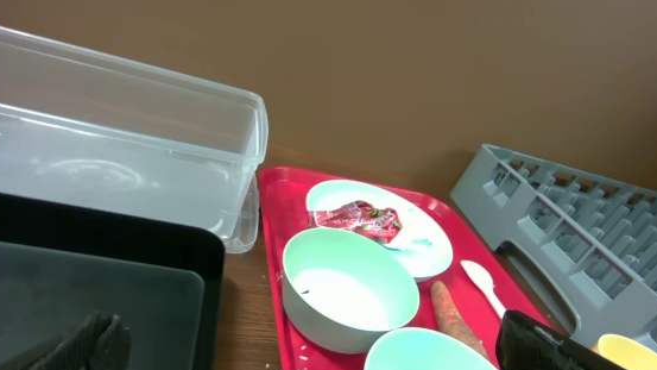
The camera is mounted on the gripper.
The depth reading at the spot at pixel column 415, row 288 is 33.6 cm.
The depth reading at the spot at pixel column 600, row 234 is 66.1 cm.
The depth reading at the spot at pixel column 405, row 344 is 28.8 cm.
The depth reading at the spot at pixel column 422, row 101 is 62.0 cm.
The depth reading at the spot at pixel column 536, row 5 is 57.0 cm.
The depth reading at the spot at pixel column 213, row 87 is 45.4 cm.
